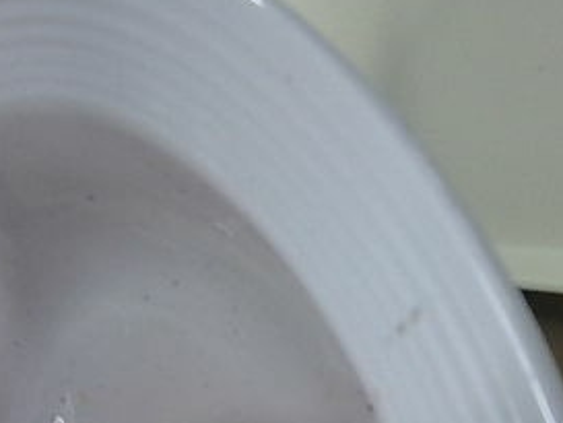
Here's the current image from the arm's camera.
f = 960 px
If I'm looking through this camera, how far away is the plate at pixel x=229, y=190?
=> Maybe 138 mm.
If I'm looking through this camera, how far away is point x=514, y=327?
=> Maybe 112 mm.
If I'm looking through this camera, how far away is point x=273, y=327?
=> Maybe 170 mm.
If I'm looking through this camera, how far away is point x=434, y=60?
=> Maybe 275 mm.
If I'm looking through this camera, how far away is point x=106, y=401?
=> Maybe 207 mm.
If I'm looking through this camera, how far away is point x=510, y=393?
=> Maybe 113 mm.
